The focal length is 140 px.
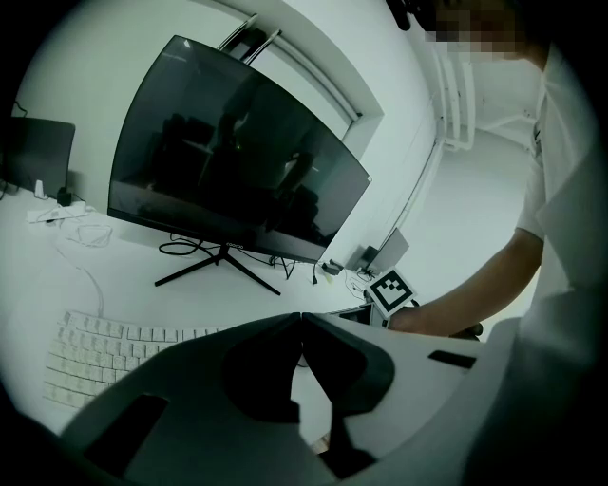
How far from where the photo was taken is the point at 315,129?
267mm

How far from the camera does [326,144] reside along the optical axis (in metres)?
0.297

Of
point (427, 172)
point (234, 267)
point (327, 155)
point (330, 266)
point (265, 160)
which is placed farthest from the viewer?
point (427, 172)

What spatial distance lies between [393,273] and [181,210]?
403 mm

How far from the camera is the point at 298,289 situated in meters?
0.505

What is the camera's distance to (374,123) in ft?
2.164

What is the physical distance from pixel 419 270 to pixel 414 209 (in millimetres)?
720

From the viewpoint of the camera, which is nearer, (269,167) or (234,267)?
(269,167)

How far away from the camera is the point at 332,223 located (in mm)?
455

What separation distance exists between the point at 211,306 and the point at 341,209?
0.439 meters

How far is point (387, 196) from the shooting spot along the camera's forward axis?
3.491 feet

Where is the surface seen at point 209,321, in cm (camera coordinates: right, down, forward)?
(-18.3, 15.5, 23.5)

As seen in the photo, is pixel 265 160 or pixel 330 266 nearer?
pixel 265 160

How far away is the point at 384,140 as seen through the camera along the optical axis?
72.7cm

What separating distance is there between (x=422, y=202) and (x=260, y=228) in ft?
6.553

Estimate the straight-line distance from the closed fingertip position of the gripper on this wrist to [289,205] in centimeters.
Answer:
28.2

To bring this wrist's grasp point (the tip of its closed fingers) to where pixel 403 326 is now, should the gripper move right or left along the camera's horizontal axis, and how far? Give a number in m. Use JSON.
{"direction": "right", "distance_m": 0.144}

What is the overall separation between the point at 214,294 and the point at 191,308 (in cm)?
6.6

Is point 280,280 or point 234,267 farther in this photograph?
point 280,280

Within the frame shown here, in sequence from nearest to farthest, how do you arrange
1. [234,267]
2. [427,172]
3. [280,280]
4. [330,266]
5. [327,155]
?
1. [327,155]
2. [234,267]
3. [280,280]
4. [330,266]
5. [427,172]

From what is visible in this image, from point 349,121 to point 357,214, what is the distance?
0.636m

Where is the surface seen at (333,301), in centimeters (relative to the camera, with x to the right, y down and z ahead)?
(13.1, 23.9, 55.5)

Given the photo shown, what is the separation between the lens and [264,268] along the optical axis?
51.6 cm

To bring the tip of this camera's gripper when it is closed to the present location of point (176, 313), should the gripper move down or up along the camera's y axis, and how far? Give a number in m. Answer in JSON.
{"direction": "down", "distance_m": 0.080}

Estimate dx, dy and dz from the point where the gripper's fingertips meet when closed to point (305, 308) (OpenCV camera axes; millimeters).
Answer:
(3, 154, 324)

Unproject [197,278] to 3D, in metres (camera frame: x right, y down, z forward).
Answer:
(-0.259, 0.088, 0.303)

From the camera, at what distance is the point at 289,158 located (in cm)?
28.3
